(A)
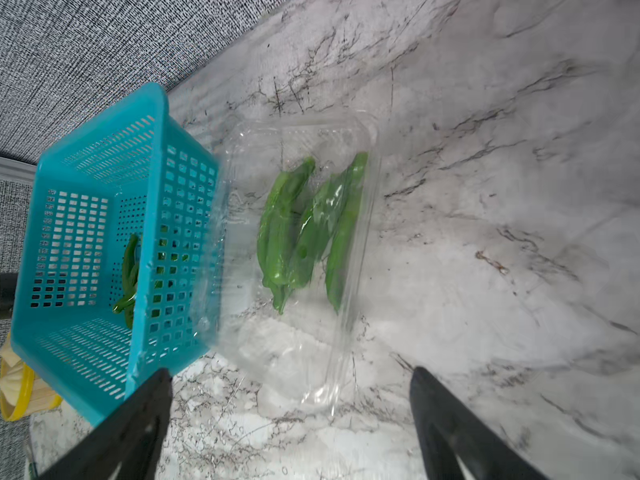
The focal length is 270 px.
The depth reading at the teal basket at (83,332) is 0.330 m.
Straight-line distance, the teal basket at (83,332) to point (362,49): 0.455 m.
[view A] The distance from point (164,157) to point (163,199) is 0.031 m.
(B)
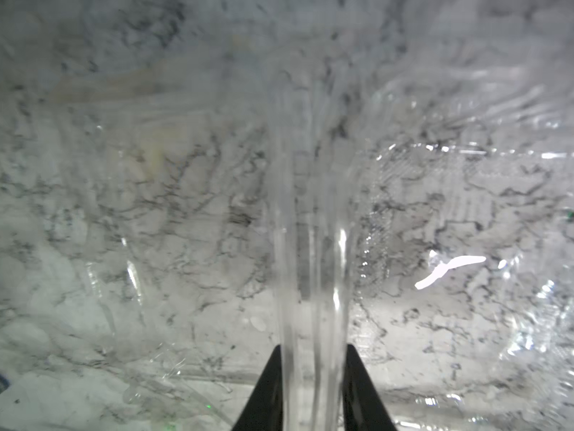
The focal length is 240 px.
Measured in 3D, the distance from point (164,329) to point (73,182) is 0.091 m.
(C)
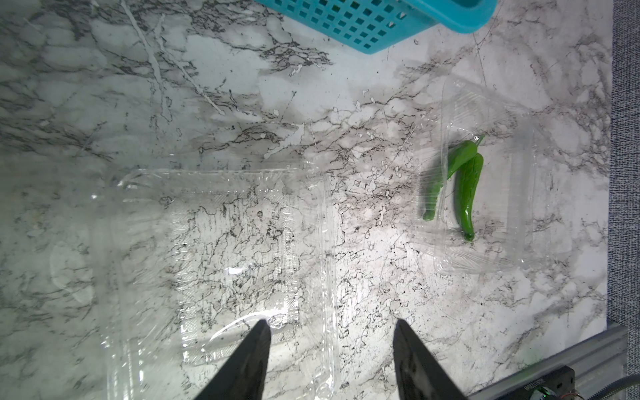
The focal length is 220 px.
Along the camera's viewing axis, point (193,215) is 0.180 m out.
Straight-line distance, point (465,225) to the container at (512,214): 0.103 m.
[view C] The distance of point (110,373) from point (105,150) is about 0.154 m.
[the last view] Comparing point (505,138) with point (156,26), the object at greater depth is point (505,138).
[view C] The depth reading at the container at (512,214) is 0.317 m.
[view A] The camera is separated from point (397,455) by 0.193 m.
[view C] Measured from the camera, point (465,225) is 0.275 m away.
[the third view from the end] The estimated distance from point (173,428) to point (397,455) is 0.256 m.
